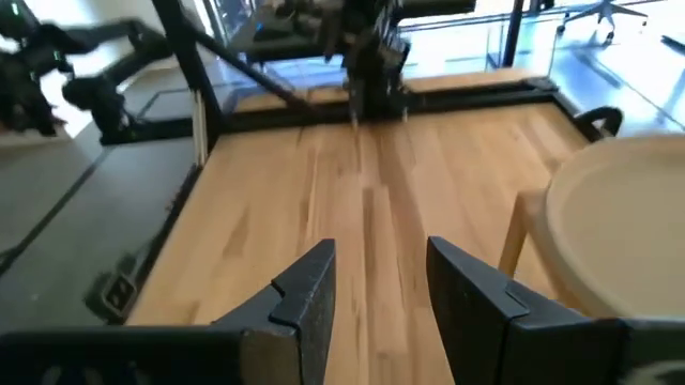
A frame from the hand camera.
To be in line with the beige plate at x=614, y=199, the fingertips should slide 7 in right.
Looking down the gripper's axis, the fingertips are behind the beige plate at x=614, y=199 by 6 in.
